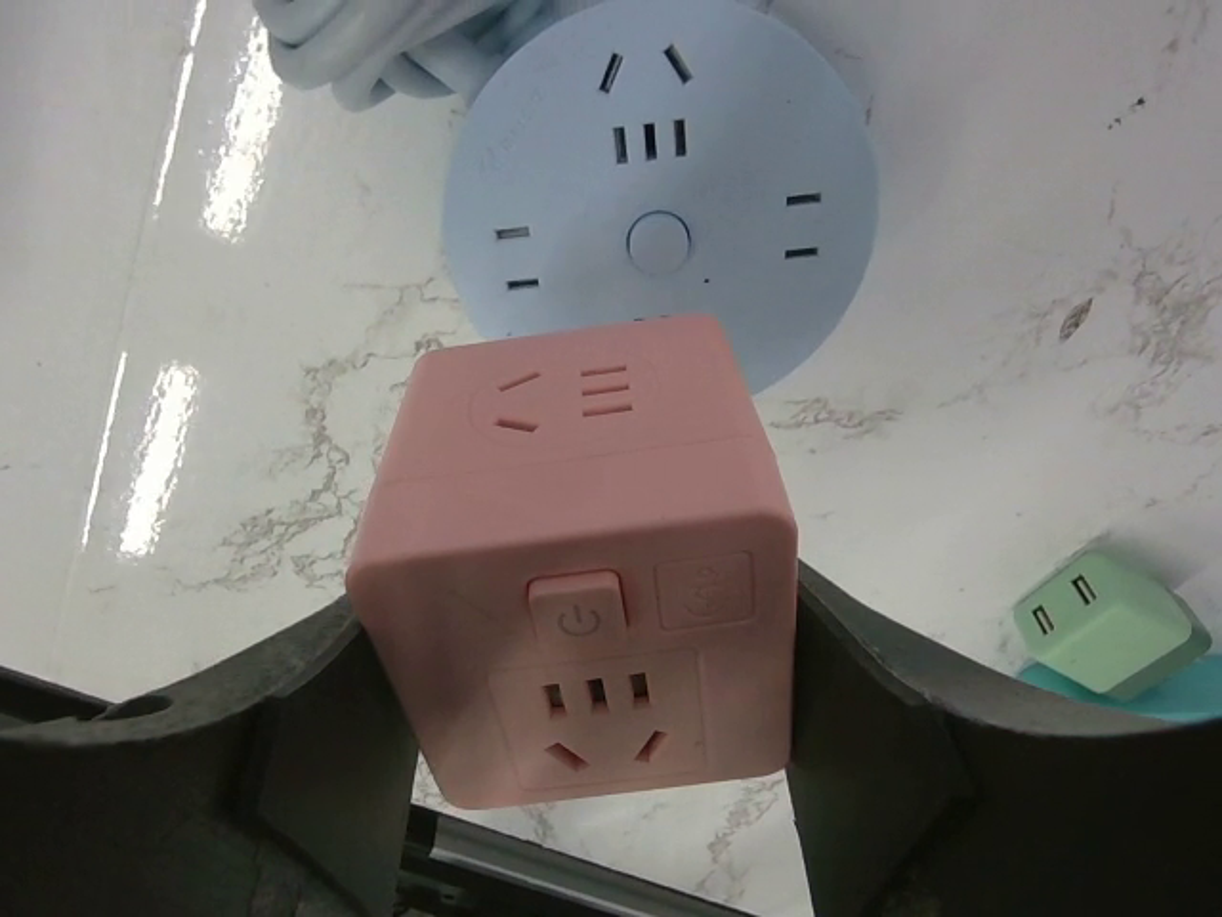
1. In a camera coordinate system whose z axis points into the scene, would the teal power strip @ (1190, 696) sit at a higher z than the pink cube socket?
yes
2. Rebuilding this photo as paper cutout layers, should the green adapter be placed behind the pink cube socket?
yes
3. Sweeping your eyes right to left across the picture, which one do you see second, the pink cube socket or the teal power strip?
the pink cube socket
4. Would the teal power strip survive a crop that discards the left half of the image?
yes
5. Packing a shelf left to right in the order shown in the photo, does the pink cube socket go in after or before the green adapter?
before
6. Placing a thin print of this photo face down on a lightbox and looking down through the paper, which side would the green adapter appear on: right or left?
left
